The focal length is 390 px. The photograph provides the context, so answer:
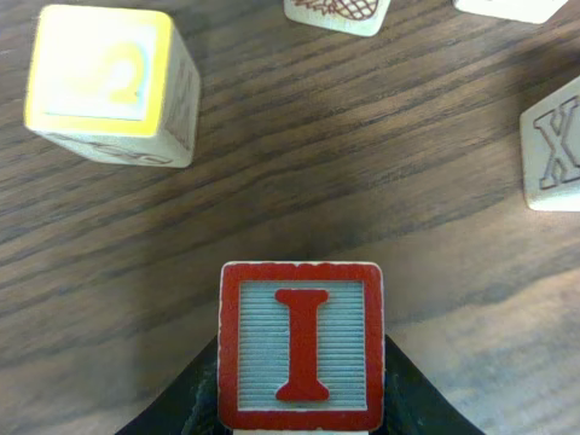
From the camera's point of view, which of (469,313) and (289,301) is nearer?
(289,301)

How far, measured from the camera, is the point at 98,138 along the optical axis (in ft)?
0.30

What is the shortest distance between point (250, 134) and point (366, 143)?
34 mm

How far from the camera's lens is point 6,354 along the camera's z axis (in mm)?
109

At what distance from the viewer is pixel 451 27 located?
0.12 m

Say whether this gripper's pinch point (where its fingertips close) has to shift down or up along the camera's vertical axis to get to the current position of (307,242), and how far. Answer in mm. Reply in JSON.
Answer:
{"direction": "up", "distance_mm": 27}

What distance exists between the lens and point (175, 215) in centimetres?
11.3

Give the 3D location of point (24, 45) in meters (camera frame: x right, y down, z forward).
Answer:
(-0.080, -0.052, 0.119)

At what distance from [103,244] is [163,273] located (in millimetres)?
19

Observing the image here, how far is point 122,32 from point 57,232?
6.0 cm

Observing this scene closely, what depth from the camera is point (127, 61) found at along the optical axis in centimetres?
8.5

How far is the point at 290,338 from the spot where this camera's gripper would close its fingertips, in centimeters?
2.4

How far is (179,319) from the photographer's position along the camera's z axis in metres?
0.11

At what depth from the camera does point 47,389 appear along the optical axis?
108 millimetres

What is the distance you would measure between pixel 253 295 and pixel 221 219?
0.04 m

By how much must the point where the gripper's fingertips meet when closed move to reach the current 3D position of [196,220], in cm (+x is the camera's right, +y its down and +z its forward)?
(-2.7, -3.3, 1.8)

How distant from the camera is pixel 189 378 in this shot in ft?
0.23

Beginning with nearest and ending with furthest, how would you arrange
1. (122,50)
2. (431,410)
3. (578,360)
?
(431,410) → (122,50) → (578,360)

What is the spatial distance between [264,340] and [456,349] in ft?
0.21

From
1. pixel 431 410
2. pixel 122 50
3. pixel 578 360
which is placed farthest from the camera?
pixel 578 360

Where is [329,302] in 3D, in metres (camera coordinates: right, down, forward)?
(0.008, 0.016, 0.075)

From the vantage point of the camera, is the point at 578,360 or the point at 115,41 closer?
the point at 115,41

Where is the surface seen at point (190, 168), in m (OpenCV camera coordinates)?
(-0.029, -0.014, 0.115)

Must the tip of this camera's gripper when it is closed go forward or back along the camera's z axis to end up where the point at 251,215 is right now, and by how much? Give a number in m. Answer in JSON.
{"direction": "forward", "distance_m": 0.018}

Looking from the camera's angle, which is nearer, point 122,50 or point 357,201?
point 122,50

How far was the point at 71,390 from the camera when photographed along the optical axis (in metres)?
0.11

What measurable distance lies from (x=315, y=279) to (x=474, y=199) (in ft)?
0.21
